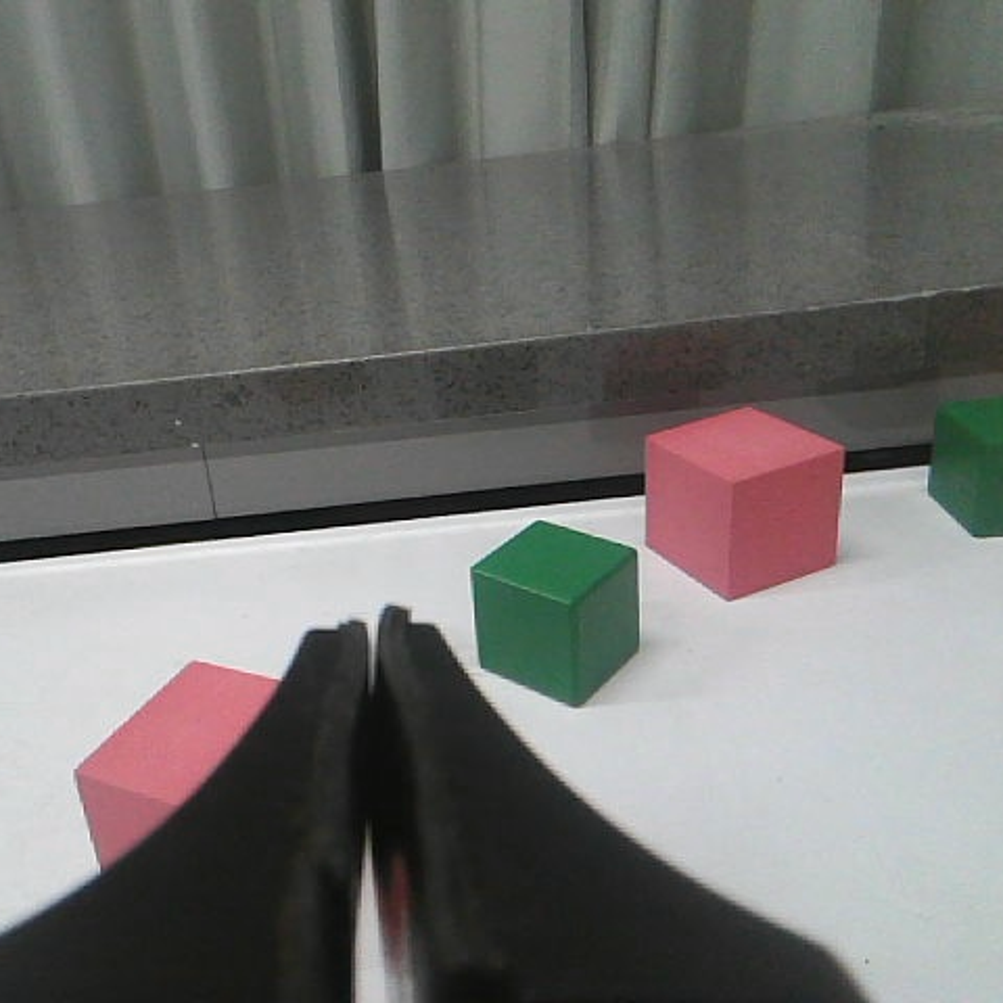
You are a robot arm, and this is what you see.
Looking at the green cube at (556, 590), how wide is it?
Looks like 71 mm.
Compute the norm of the vector from the green cube at (556, 590) to the pink cube at (740, 481).
approx 103 mm
